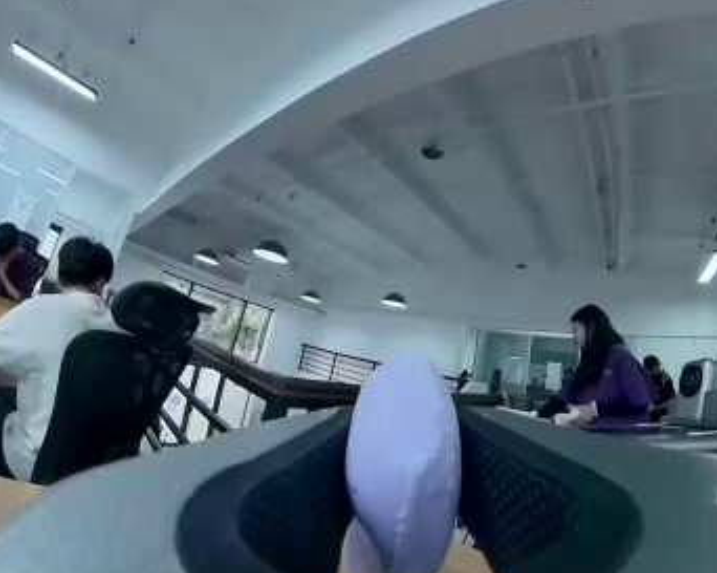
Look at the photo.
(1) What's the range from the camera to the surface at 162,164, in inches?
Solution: 167.8 inches
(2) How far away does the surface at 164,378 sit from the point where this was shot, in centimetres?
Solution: 89.0 centimetres
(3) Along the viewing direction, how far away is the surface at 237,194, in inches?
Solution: 223.3 inches
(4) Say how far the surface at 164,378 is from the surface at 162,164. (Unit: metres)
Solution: 4.628 metres
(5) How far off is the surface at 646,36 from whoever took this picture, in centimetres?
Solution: 126.8 centimetres
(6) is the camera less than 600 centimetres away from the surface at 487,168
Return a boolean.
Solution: true
